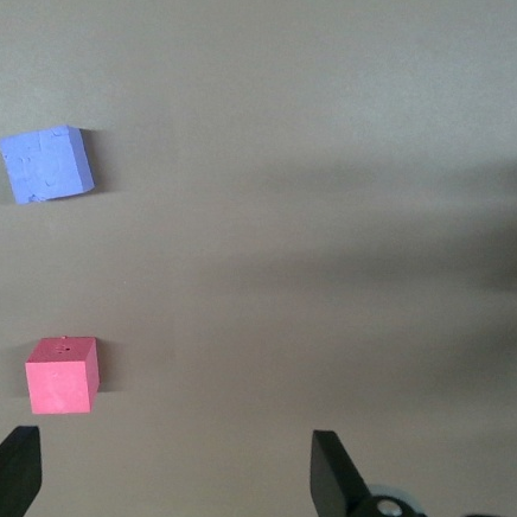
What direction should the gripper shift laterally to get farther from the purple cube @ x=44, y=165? Right
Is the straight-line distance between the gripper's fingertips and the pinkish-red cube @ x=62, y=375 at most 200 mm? No
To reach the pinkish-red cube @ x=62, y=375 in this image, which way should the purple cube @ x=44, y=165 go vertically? Down
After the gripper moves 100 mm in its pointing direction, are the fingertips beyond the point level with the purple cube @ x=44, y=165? No
